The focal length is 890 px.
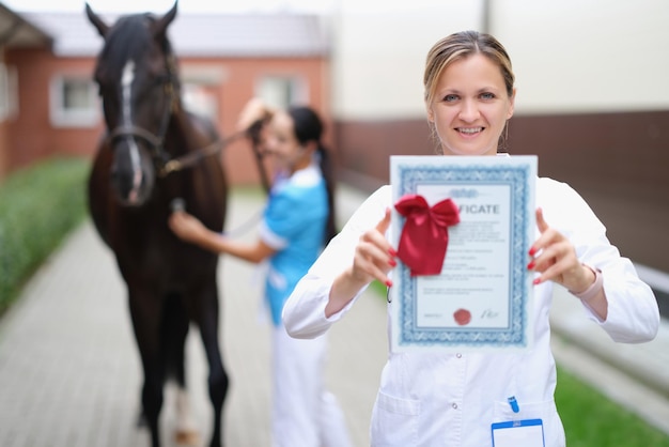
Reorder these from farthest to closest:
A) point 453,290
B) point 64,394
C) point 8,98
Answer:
point 8,98 > point 64,394 > point 453,290

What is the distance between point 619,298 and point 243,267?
10697 mm

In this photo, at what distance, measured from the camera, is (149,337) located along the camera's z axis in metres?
4.50

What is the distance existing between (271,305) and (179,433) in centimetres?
132

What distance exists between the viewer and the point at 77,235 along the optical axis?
15180 millimetres

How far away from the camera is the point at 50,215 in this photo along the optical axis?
40.5 feet

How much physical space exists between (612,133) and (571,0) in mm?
1460

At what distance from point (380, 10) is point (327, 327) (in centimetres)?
1530

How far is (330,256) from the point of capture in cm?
204

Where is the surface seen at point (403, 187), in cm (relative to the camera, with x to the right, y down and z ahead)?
(13, -7, 171)

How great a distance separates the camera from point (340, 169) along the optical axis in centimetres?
2267

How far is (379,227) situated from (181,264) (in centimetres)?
290

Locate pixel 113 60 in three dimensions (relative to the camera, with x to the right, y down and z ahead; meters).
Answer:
(-1.00, -0.74, 4.02)

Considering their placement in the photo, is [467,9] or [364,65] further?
[364,65]

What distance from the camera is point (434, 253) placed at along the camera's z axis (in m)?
1.70

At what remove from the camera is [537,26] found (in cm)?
845

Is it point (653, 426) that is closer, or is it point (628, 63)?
point (653, 426)

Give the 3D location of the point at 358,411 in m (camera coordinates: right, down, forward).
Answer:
(0.15, 1.18, 5.57)

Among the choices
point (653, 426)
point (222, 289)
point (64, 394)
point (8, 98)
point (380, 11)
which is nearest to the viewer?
point (653, 426)

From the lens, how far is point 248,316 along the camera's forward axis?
899 centimetres

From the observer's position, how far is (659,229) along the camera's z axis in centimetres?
617

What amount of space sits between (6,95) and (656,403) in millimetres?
20994

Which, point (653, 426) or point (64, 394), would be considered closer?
point (653, 426)
